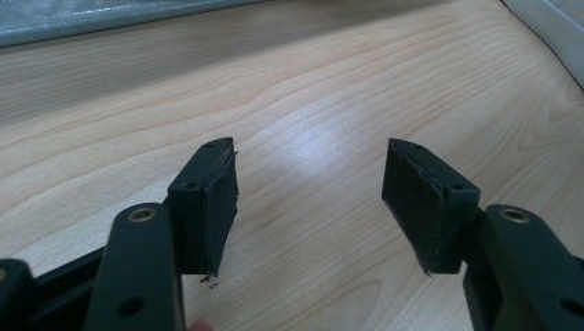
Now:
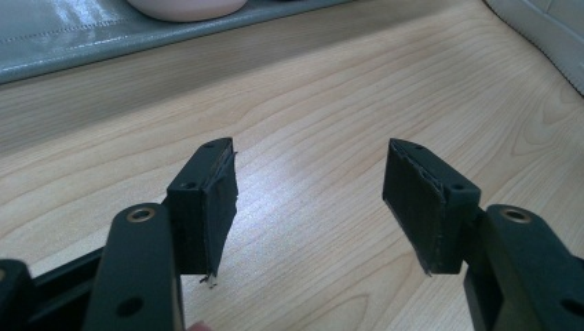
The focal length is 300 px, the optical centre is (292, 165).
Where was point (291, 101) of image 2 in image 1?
[305, 83]
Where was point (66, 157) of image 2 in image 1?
[74, 129]
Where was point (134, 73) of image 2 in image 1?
[144, 45]
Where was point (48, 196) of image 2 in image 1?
[56, 169]
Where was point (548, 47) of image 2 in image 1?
[557, 43]
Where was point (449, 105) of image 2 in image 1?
[460, 96]
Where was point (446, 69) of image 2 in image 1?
[458, 60]
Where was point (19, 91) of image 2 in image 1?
[22, 56]
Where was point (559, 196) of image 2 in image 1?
[563, 192]
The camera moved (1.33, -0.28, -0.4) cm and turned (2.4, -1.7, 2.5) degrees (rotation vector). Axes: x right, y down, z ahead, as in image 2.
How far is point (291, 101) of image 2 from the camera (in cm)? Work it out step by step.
Match in image 1: (305, 83)
Lens distortion: small
With the camera's turn undone = (305, 83) rotated by (-2.4, 1.7, -2.5) degrees = (310, 96)
Parallax in x = 310 − 291 = 19 px
Pixels from centre = 310 − 292 = 18 px
Depth = (focal length × move right − pixels from centre × move ahead) ÷ parallax = (300 × 1.33 − 18 × (-0.4)) ÷ 19 = (399 − (-7.2)) ÷ 19 = 406.2 ÷ 19 = 21.4 cm
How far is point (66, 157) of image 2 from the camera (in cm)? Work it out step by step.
Match in image 1: (74, 129)
Lens distortion: small
With the camera's turn undone = (74, 129) rotated by (-2.4, 1.7, -2.5) degrees = (87, 151)
Parallax in x = 87 − 66 = 21 px
Pixels from centre = 87 − 292 = -205 px
Depth = (focal length × move right − pixels from centre × move ahead) ÷ parallax = (300 × 1.33 − (-205) × (-0.4)) ÷ 21 = (399 − 82) ÷ 21 = 317 ÷ 21 = 15.1 cm
